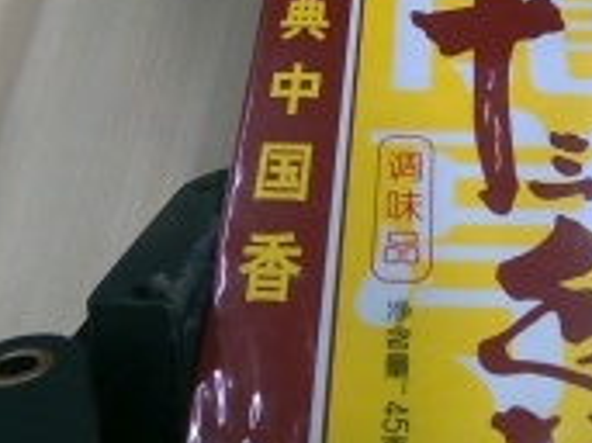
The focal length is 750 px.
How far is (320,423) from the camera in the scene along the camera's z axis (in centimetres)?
6.4

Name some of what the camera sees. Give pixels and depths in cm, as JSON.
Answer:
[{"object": "box", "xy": [521, 185], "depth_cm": 7.2}]

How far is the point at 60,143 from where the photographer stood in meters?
0.182

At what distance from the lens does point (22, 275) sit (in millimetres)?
167

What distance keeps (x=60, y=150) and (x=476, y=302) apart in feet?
0.443

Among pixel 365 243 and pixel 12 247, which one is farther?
pixel 12 247

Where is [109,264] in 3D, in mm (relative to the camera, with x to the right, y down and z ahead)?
(-38, 9, 167)

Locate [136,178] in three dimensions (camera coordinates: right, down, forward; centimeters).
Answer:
(-3.4, -1.0, 17.5)

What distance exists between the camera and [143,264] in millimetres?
75

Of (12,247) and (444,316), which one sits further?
(12,247)

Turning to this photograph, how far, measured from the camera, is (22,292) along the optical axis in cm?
16.6

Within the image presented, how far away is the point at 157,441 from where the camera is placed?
0.238 feet

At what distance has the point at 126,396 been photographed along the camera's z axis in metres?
0.072

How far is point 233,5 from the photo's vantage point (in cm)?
19.6

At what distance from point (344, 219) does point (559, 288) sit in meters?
0.021

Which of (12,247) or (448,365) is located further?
(12,247)

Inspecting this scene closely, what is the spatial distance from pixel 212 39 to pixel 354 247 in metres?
0.132
